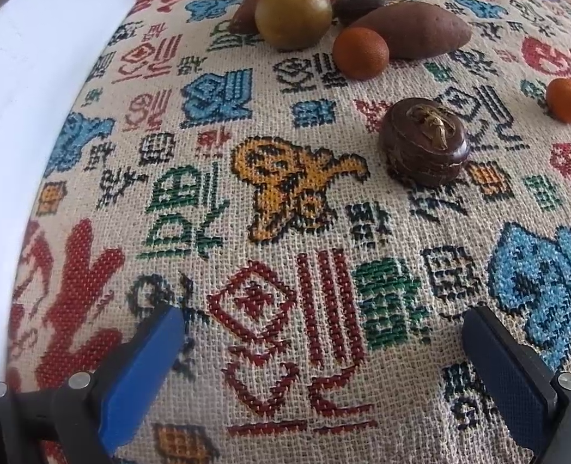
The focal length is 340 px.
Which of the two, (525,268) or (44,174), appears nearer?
(525,268)

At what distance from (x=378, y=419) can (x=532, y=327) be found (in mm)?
68

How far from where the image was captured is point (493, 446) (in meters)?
0.08

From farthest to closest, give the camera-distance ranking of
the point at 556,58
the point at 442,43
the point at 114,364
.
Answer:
the point at 556,58 > the point at 442,43 > the point at 114,364

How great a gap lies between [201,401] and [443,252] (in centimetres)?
10.4

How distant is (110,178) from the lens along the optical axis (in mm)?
158

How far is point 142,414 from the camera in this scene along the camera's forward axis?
78 millimetres

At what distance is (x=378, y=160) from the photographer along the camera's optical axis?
0.14 m

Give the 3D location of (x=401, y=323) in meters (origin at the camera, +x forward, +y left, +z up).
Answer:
(0.108, -0.039, -0.032)

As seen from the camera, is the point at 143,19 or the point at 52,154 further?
the point at 143,19

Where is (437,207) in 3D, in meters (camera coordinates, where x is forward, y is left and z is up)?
(0.130, -0.063, 0.010)

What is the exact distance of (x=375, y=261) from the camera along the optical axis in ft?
0.40

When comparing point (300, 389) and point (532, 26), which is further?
point (532, 26)

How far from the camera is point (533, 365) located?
6.6 cm

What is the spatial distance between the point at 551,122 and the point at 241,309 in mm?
202

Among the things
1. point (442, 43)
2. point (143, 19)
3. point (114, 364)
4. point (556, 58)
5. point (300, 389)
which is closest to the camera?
point (114, 364)

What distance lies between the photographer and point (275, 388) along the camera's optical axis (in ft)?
0.34

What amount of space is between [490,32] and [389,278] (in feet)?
0.77

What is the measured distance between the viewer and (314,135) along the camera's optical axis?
15.5 centimetres

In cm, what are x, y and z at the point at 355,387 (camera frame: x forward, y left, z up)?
(10.0, -2.2, -5.1)

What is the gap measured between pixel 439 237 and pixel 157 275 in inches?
4.48

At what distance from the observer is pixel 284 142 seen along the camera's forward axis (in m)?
0.15

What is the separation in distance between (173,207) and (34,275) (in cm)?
8.5
